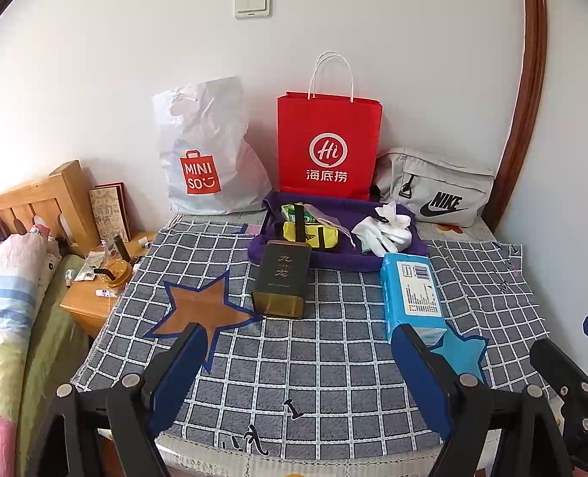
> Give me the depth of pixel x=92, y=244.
Pixel x=92, y=244 sits about 0.773m away.
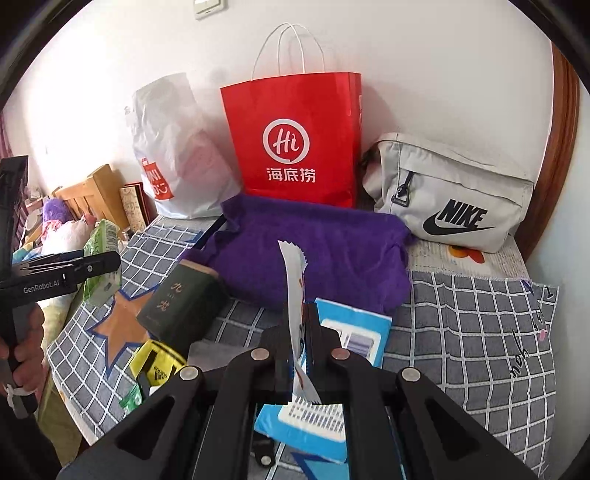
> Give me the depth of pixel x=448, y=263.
Pixel x=448, y=263 sits about 0.336m away.
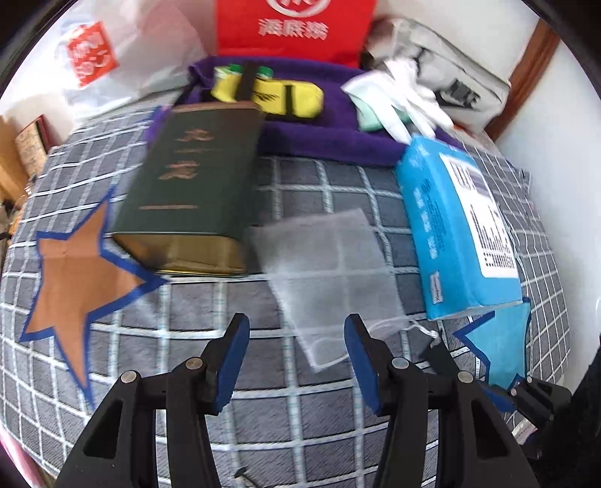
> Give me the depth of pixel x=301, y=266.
Pixel x=301, y=266 sits about 0.163m away.
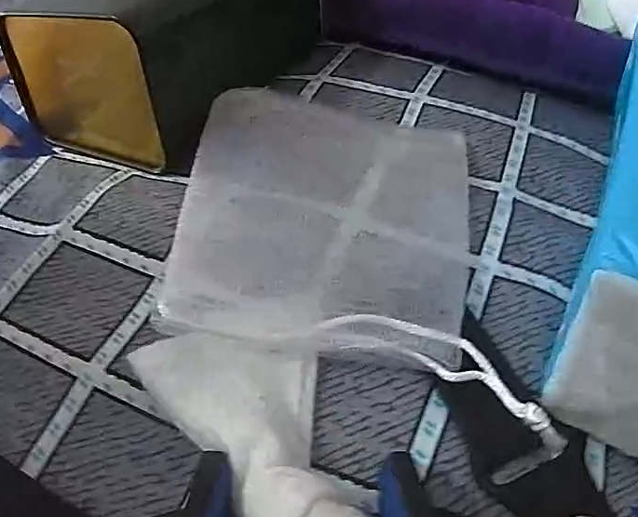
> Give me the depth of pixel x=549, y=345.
Pixel x=549, y=345 sits about 0.146m away.
